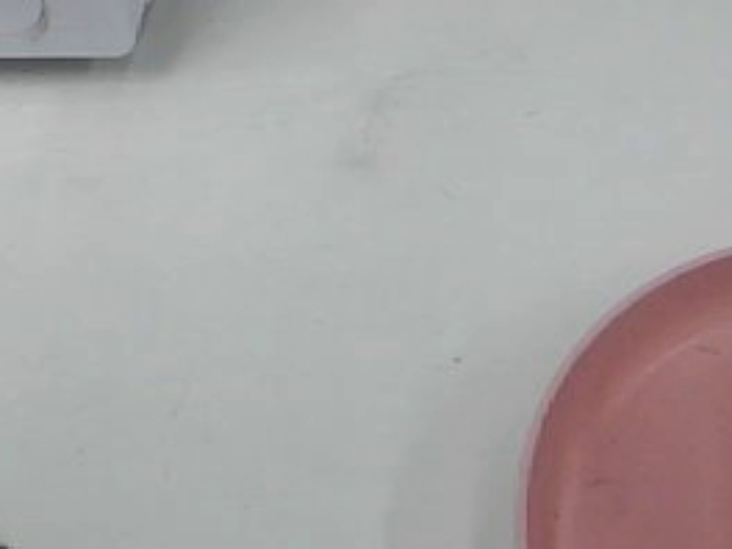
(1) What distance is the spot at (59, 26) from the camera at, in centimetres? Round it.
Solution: 52 centimetres
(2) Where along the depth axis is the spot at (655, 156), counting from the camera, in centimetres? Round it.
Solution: 50 centimetres
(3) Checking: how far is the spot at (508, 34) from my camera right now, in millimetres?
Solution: 550 millimetres
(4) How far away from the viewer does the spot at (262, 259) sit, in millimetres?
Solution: 479 millimetres
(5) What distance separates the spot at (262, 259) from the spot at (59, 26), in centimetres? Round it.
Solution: 12 centimetres
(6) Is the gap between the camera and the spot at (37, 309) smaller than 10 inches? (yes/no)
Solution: No
